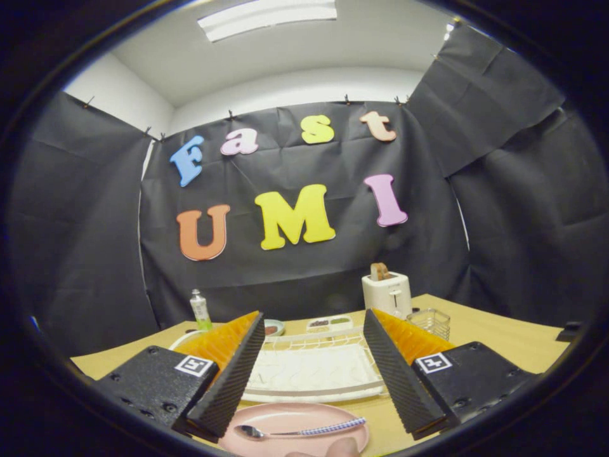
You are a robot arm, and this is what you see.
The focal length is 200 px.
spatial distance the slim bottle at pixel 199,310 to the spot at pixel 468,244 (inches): 50.5
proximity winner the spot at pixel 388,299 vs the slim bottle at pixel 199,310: spot at pixel 388,299
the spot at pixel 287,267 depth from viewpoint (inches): 34.8
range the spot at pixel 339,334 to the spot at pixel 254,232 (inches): 25.2
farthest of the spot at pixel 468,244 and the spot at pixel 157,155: spot at pixel 157,155
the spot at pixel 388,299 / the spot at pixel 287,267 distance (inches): 19.1
